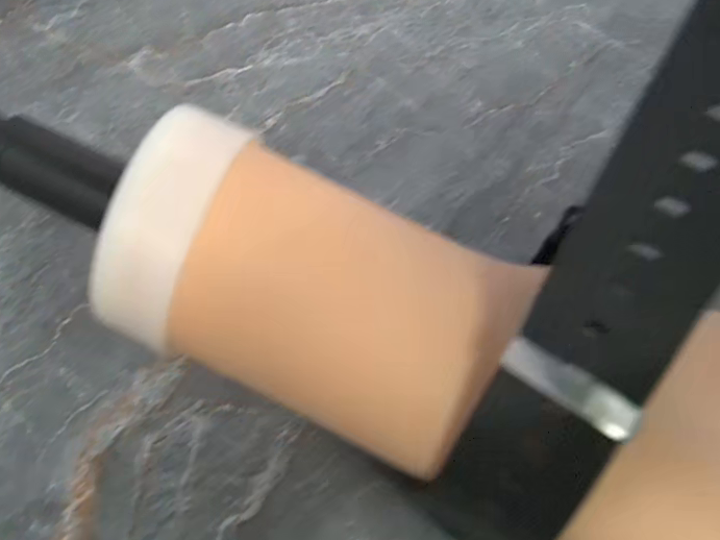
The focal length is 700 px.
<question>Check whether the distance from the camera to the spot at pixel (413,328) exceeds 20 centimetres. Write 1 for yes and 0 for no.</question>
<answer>0</answer>
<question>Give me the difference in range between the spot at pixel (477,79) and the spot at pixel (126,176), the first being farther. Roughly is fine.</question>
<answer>~13 centimetres</answer>
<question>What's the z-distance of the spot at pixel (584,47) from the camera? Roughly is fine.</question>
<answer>~27 centimetres</answer>
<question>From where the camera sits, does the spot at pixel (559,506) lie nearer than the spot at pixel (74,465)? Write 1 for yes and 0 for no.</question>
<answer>1</answer>
